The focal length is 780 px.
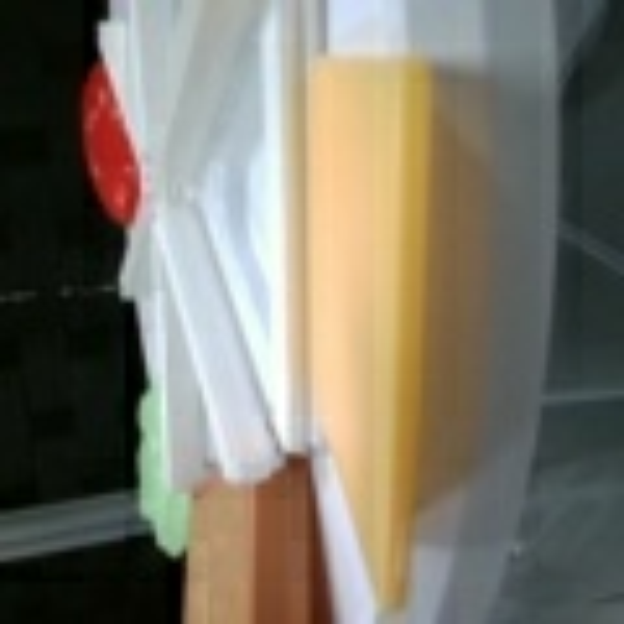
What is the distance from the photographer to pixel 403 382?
83mm

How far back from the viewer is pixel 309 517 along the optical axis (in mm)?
166

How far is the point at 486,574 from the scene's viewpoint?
108mm

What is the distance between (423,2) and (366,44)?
0.089 ft

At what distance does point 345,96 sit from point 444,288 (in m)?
0.030

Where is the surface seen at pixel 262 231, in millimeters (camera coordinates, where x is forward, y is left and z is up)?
(183, 17, 25)

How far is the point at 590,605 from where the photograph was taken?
107 mm

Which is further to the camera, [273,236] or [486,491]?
[273,236]

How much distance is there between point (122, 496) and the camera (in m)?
0.584

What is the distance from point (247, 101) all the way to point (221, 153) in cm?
2.4

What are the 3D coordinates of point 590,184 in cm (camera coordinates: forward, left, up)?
(8.8, -2.8, 1.7)

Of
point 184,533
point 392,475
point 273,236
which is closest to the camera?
point 392,475

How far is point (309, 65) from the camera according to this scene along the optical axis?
0.134 metres

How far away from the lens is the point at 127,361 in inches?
27.20

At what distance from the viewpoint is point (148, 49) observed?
7.85 inches

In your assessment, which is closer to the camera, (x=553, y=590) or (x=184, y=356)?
(x=553, y=590)

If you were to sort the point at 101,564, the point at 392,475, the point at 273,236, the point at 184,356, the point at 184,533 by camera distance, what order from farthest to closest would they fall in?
the point at 101,564
the point at 184,533
the point at 184,356
the point at 273,236
the point at 392,475

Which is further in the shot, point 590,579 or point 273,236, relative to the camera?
point 273,236

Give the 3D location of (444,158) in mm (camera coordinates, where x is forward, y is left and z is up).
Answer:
(92, -13, 21)

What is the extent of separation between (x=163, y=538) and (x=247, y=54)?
0.196m

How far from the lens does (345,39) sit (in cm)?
12.4

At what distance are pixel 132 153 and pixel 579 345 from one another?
0.245 m

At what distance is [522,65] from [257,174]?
103mm
